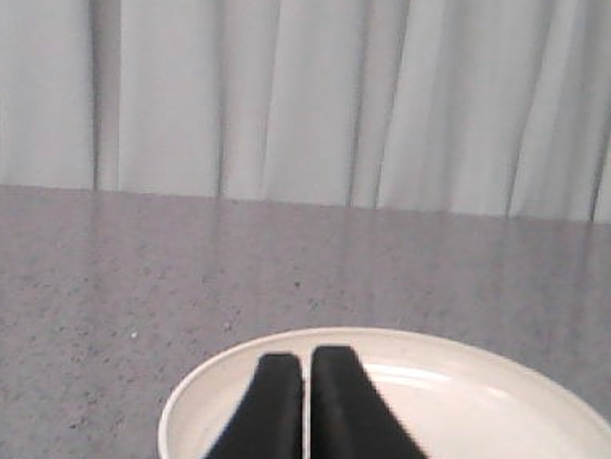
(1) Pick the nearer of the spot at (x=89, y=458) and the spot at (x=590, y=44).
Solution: spot at (x=89, y=458)
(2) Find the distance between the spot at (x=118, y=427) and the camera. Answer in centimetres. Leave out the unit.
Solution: 38.4
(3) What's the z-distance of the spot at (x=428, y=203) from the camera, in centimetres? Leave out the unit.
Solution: 79.1
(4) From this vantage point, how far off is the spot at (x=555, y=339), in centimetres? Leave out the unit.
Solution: 52.0
